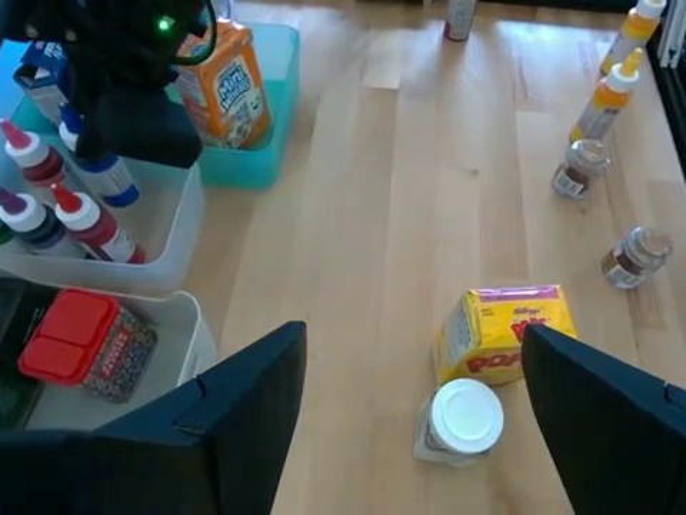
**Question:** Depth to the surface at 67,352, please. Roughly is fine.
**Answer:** ~33 centimetres

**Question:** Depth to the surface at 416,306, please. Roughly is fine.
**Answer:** ~43 centimetres

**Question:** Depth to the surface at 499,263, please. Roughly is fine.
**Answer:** ~45 centimetres

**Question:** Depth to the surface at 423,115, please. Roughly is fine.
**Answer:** ~54 centimetres

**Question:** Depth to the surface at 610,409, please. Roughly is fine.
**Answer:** ~7 centimetres

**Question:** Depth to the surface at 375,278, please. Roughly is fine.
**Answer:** ~44 centimetres

